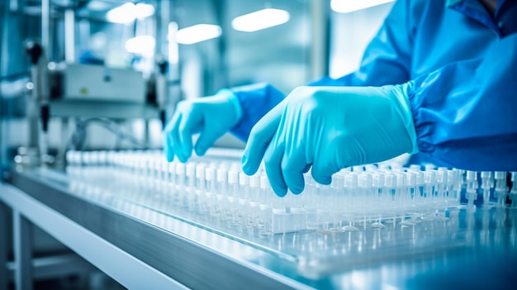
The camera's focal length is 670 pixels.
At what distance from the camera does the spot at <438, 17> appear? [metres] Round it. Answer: Roughly 1.7 meters from the viewpoint.
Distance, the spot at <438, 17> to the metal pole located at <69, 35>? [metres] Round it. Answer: I get 1.4 meters.
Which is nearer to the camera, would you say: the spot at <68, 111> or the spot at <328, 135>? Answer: The spot at <328, 135> is nearer.
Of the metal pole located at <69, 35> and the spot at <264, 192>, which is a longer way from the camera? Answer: That would be the metal pole located at <69, 35>.
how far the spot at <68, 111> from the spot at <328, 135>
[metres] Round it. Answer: It comes to 1.3 meters.
